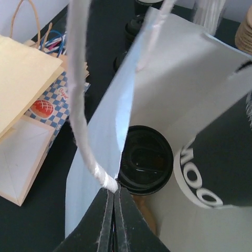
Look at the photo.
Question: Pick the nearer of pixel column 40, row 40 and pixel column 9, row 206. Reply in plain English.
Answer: The nearer one is pixel column 9, row 206.

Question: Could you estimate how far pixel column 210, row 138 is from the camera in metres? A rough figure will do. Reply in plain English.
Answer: It's about 0.15 metres away.

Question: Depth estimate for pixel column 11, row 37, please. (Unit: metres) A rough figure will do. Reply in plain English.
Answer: About 0.51 metres from the camera.

